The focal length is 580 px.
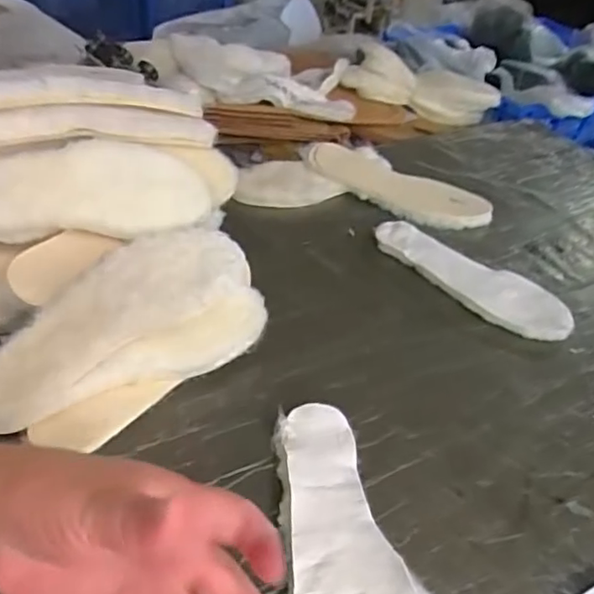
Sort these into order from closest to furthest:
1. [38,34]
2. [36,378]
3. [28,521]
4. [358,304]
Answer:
[28,521] → [36,378] → [358,304] → [38,34]

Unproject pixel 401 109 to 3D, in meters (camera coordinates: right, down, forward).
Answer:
(0.202, -0.363, 1.123)

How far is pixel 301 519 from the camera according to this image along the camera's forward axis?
0.48m

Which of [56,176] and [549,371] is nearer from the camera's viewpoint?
[56,176]

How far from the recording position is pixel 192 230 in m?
0.60

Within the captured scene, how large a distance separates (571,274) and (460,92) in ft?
1.63

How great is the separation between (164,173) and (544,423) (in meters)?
0.47

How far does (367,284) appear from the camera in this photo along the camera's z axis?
750mm

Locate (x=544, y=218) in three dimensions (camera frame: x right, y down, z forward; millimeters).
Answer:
(384, -122, 903)

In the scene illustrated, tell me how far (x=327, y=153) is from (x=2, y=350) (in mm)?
548

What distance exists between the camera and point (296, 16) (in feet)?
5.11

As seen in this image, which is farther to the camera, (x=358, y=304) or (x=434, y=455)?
(x=358, y=304)

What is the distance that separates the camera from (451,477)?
1.785 feet

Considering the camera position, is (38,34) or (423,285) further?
(38,34)

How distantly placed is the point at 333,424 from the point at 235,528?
0.29m

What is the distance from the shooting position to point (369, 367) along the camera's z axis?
0.64 meters

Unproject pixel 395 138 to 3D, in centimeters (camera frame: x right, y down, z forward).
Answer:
(18.1, -29.0, 106.2)

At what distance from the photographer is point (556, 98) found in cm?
118.1

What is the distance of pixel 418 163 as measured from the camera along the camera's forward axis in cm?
99.4

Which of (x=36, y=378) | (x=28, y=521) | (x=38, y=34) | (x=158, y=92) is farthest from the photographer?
(x=38, y=34)

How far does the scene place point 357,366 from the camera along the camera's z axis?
63.8cm

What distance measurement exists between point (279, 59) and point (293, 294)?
2.130 feet

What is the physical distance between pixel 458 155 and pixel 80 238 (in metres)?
0.70
